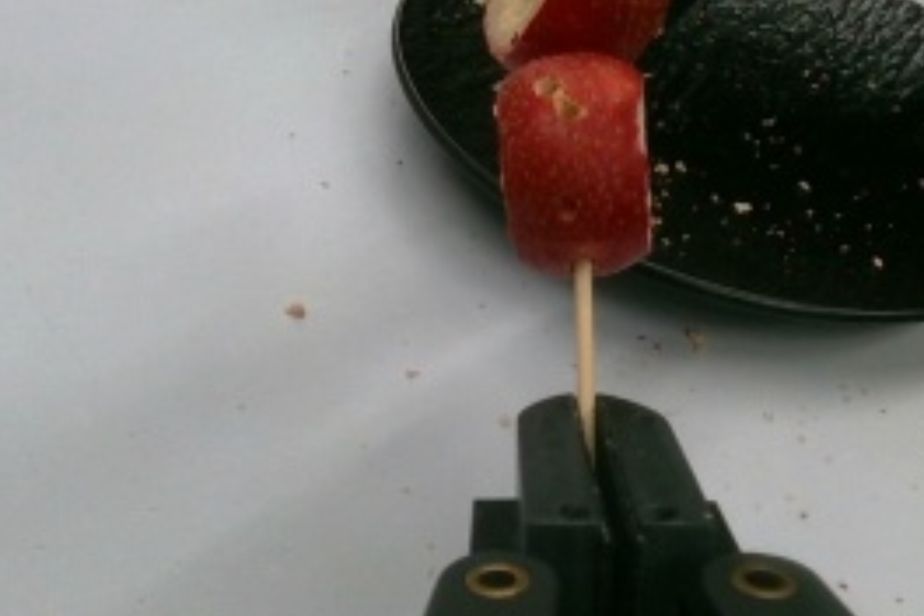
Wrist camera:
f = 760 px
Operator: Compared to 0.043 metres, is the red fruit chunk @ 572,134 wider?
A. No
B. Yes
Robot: A
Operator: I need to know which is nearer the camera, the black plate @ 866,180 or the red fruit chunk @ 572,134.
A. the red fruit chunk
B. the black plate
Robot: A
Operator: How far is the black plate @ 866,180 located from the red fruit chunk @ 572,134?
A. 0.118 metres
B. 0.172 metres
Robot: B
